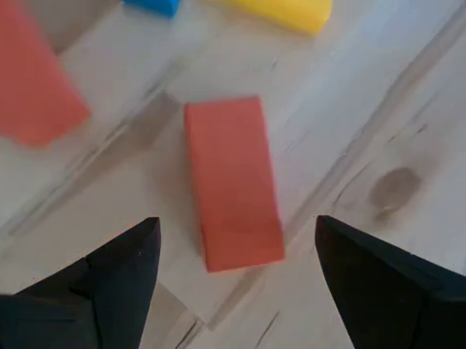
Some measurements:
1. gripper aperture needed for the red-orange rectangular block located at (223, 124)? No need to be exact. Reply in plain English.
I'd put it at 3cm.
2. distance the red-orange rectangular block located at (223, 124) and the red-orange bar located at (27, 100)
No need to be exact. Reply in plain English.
Best guess: 7cm.
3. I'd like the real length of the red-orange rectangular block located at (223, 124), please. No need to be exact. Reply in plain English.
About 6cm, I think.
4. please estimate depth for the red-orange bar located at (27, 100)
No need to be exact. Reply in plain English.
It's roughly 11cm from the lens.
